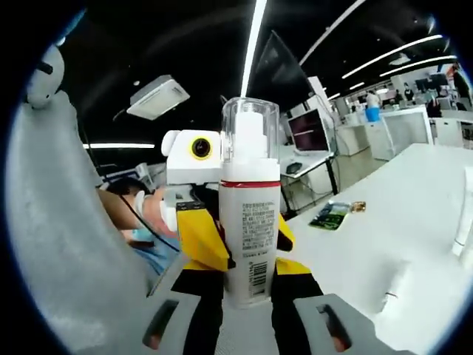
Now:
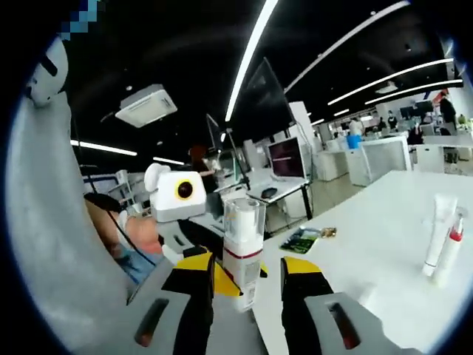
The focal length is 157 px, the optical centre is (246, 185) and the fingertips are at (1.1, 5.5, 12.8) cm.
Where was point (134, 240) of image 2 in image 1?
[150, 221]
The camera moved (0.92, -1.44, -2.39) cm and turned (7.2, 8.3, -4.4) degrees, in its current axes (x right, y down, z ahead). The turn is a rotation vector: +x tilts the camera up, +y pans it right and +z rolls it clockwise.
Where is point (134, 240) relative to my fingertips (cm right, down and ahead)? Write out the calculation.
Match in image 1: (150, 221)
Lens distortion: too large to triangulate
Depth: about 20.6 cm
Right of the camera: about -19.2 cm
Down from the camera: about 9.5 cm
From the fingertips = (right, down, depth) - fingertips = (-19.2, 9.5, 20.6) - (1.1, 5.5, 12.8) = (-20.3, 4.0, 7.8) cm
If I closed now, would that point be between the fingertips? no
